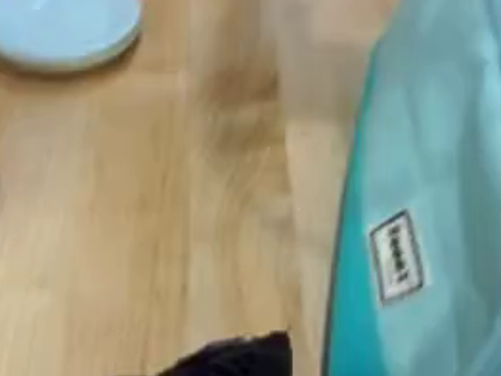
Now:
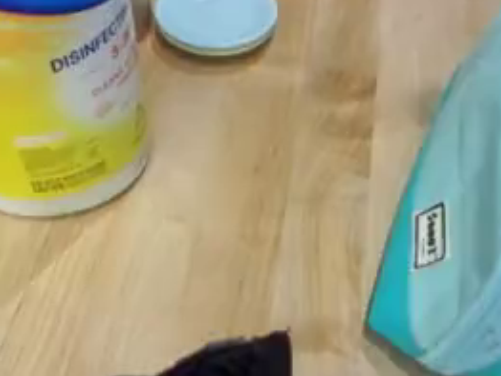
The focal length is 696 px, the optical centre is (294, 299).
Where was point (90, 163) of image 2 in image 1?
out of view
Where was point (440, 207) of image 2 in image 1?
[403, 216]
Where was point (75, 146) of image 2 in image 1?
out of view
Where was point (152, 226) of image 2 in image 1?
[7, 300]
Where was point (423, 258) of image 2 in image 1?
[392, 288]
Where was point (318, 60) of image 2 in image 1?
[202, 59]
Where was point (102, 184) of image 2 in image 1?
out of view
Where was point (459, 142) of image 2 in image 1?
[406, 124]
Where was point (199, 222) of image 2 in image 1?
[74, 284]
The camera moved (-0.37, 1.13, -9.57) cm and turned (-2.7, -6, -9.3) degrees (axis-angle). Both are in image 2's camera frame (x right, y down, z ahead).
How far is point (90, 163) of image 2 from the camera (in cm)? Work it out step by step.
Match in image 1: out of view, so can't triangulate
Depth ~ 35.0 cm
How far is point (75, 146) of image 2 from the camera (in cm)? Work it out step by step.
Match in image 1: out of view, so can't triangulate
Depth ~ 33.6 cm
